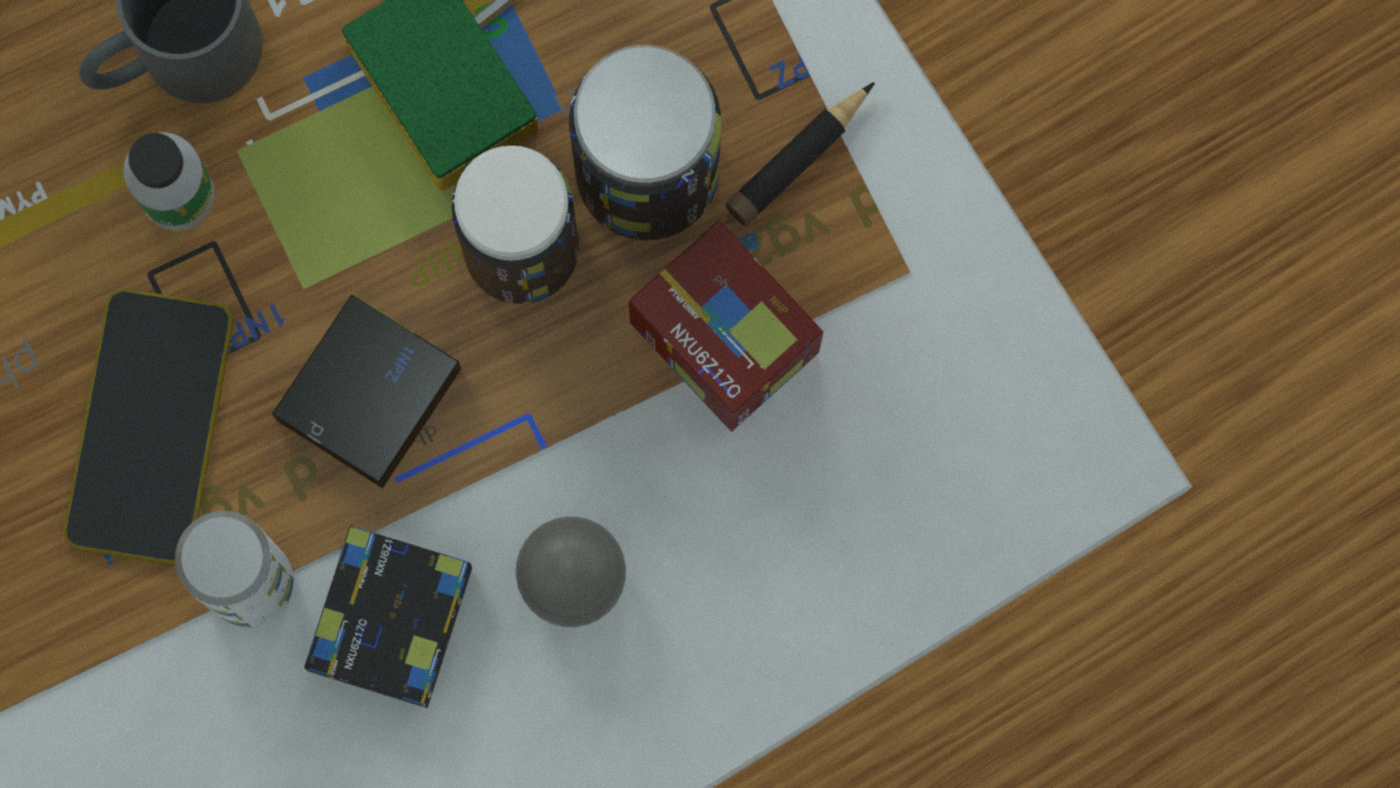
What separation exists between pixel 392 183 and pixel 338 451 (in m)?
0.171

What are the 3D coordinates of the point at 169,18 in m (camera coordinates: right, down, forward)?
(-0.320, -0.227, 2.235)

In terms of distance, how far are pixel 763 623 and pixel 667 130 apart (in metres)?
0.310

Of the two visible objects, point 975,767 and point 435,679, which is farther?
point 975,767

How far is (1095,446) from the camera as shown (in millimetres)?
2203

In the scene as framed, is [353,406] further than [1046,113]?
No

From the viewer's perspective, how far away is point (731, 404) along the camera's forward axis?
212.9 cm

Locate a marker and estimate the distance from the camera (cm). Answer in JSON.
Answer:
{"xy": [794, 158], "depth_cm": 220.8}

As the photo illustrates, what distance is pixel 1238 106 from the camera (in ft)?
10.031

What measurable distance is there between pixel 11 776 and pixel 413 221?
404 mm

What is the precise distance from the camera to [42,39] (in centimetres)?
223.7

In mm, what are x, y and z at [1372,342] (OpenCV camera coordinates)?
(550, -42, 3027)

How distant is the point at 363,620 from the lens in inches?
84.80

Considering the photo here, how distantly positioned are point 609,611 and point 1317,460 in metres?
1.022

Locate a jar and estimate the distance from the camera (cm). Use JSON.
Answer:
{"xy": [645, 142], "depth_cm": 207.1}

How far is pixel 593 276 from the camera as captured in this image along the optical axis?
2.215 metres

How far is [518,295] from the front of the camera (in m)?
2.179

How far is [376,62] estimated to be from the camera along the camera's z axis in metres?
2.194
